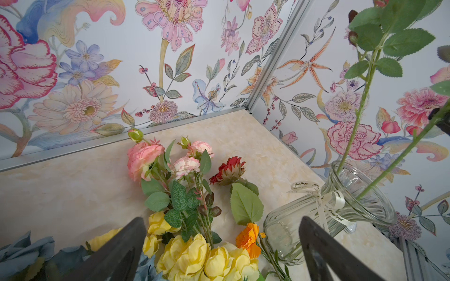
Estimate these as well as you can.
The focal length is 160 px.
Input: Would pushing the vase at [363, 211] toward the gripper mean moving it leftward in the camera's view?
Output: Yes.
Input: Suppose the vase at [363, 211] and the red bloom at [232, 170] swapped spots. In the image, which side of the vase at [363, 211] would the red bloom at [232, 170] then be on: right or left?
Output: Right.
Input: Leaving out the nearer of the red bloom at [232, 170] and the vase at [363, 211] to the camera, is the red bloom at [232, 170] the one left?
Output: Yes.
